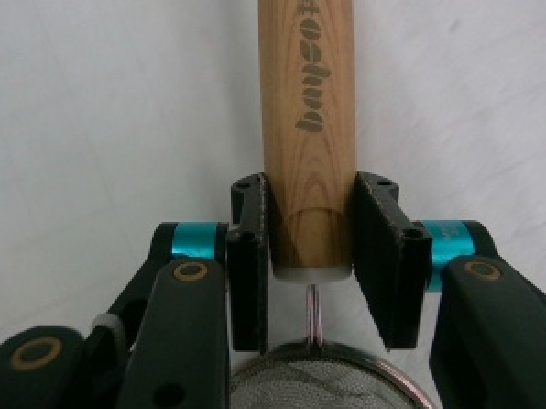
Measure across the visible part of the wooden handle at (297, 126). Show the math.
Physical size: about 2.2 cm
Endpoints: (263, 128), (355, 125)
Size in pixels = sqrt((355 - 263)^2 + (128 - 125)^2) = 92 px
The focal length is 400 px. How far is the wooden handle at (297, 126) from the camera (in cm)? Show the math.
Depth = focal length * physical size / size in pixels = 400 * 2.2 / 92 = 9.6 cm
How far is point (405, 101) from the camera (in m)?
0.127
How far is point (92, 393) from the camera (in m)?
0.054
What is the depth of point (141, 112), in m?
0.125
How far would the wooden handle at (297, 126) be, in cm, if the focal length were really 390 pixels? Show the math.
Depth = focal length * physical size / size in pixels = 390 * 2.2 / 92 = 9.3 cm
